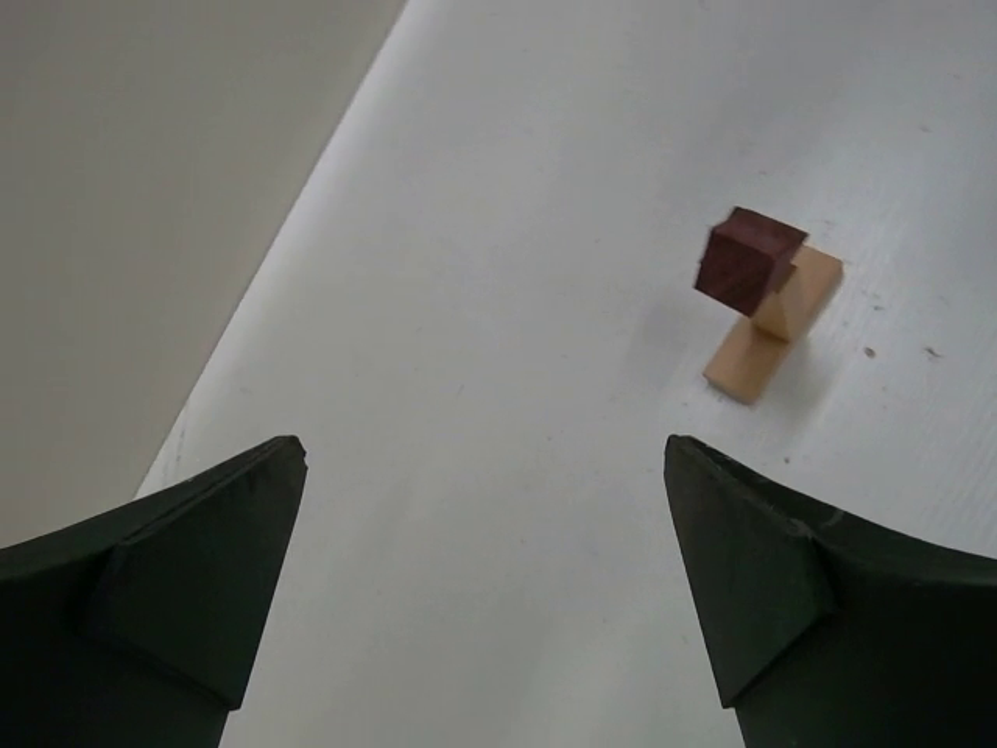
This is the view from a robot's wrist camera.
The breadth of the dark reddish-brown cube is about 3.3cm.
